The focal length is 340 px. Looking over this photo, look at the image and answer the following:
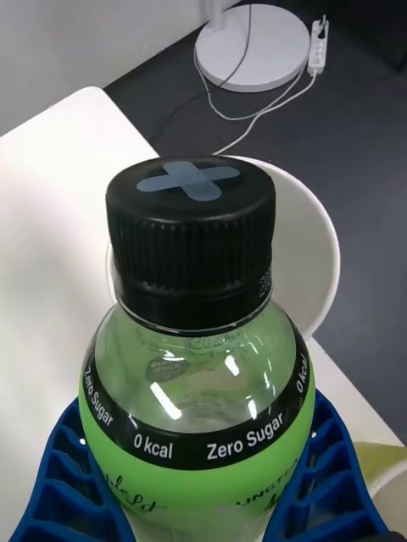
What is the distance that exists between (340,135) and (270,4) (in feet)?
3.213

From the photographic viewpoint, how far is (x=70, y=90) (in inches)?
65.08

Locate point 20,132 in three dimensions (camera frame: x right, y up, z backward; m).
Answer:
(-0.377, 0.297, -0.693)

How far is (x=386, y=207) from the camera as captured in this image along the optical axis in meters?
1.323

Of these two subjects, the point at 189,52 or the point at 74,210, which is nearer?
the point at 74,210

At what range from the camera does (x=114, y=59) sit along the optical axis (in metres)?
1.672

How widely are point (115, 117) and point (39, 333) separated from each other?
1.474 ft

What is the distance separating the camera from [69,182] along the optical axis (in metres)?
0.633

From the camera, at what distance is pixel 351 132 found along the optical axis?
4.849 ft

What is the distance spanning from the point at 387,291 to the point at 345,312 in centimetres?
17.6

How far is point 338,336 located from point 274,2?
187.1 cm

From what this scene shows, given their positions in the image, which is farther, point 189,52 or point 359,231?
point 189,52

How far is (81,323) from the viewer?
1.749 ft

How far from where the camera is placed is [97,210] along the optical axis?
1.983ft

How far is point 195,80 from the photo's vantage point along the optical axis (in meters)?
1.703

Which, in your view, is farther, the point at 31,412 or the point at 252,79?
the point at 252,79

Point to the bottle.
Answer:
(194, 398)

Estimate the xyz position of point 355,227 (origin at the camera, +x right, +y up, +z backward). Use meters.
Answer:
(0.613, 0.183, -1.305)
